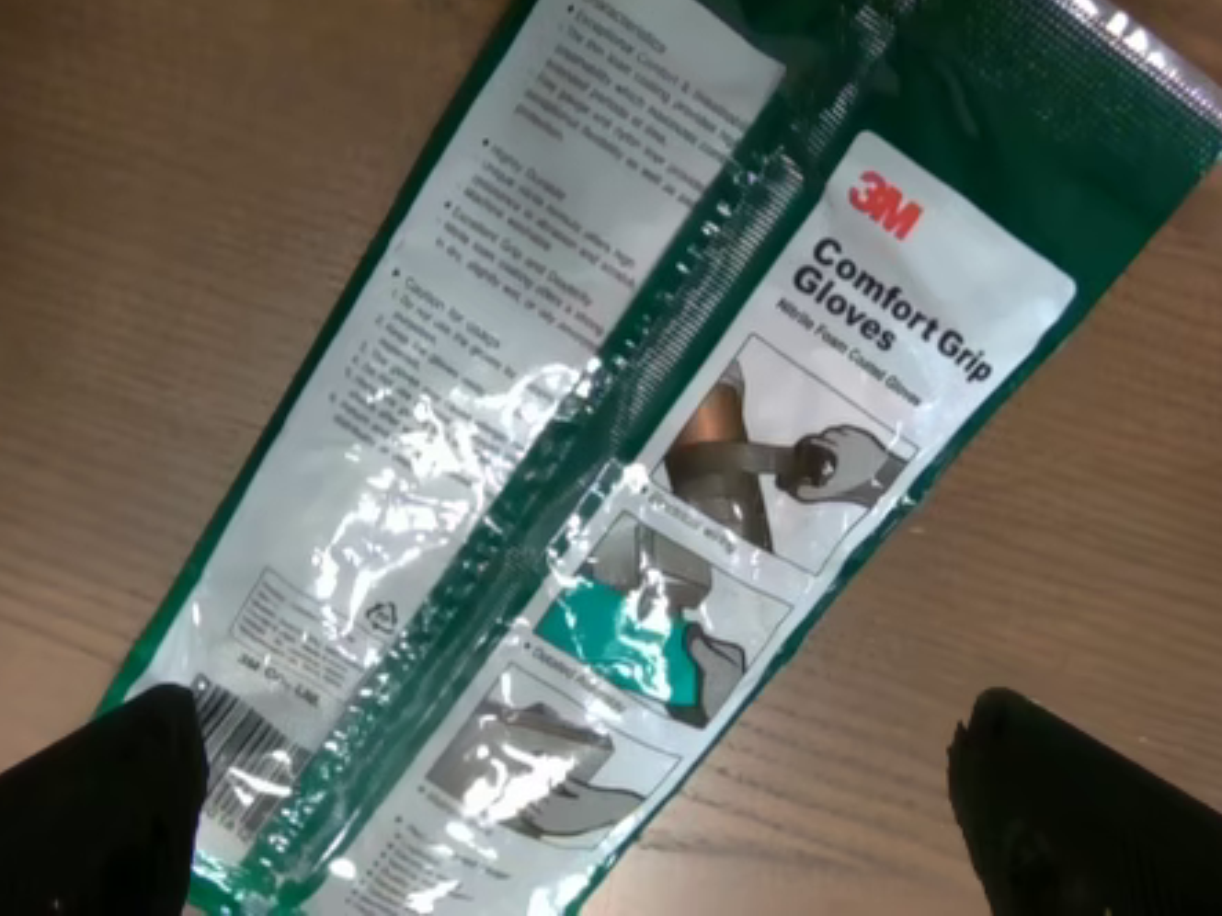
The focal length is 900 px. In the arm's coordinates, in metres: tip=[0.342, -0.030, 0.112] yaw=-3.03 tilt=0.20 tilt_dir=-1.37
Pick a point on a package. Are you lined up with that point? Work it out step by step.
Package: pixel (820, 147)
Spot straight below the gripper: (578, 455)
Offset right in the image ≈ 0.048 m
Offset up in the image ≈ 0.065 m
Image right, in the arm's axes = (cos(yaw), sin(yaw)) = (cos(-3.03), sin(-3.03)) = (-0.994, -0.111)
Image up, in the arm's axes = (-sin(yaw), cos(yaw)) = (0.111, -0.994)
Move = offset right × image right + offset up × image up = 0.048 × (-0.994, -0.111) + 0.065 × (0.111, -0.994) = (-0.040, -0.070) m
Target = tip + move = (0.342, -0.030) + (-0.040, -0.070) = (0.302, -0.100) m
Distance to move = √((-0.040)² + (-0.070)²) = 0.081 m
Lined up (within 0.02 m)? 0.081 ≥ 0.02, so no
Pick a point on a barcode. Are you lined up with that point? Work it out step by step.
Barcode: pixel (255, 760)
Spot straight below the gripper: (578, 455)
Offset right in the image ≈ -0.081 m
Offset up in the image ≈ -0.083 m
Image right, in the arm's axes = (cos(yaw), sin(yaw)) = (cos(-3.03), sin(-3.03)) = (-0.994, -0.111)
Image up, in the arm's axes = (-sin(yaw), cos(yaw)) = (0.111, -0.994)
Move = offset right × image right + offset up × image up = -0.081 × (-0.994, -0.111) + (-0.083) × (0.111, -0.994) = (0.071, 0.091) m
Target = tip + move = (0.342, -0.030) + (0.071, 0.091) = (0.413, 0.061) m
Distance to move = √(0.071² + 0.091²) = 0.115 m
Lined up (within 0.02 m)? 0.115 ≥ 0.02, so no
